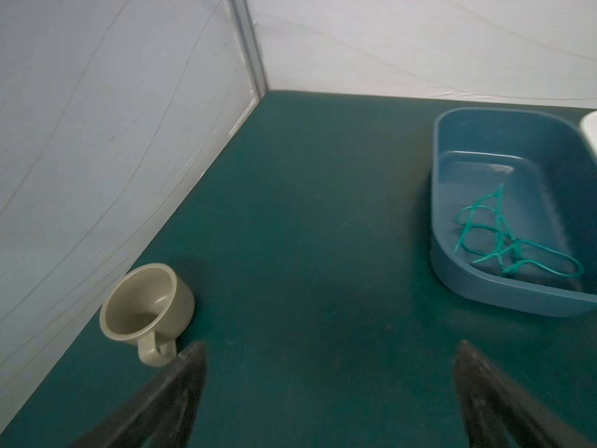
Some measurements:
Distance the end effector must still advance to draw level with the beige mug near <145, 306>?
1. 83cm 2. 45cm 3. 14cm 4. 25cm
3. 14cm
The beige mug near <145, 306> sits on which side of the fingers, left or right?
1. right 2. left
2. left
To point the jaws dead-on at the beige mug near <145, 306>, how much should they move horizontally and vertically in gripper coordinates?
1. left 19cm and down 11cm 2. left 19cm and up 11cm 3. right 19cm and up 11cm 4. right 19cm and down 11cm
1. left 19cm and down 11cm
